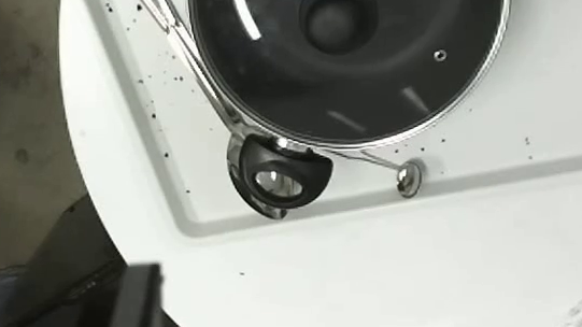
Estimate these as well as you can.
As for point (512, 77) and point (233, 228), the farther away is point (233, 228).
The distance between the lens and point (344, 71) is 74.6cm.
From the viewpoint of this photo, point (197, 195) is 87.0cm away.
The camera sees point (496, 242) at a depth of 84.8cm.
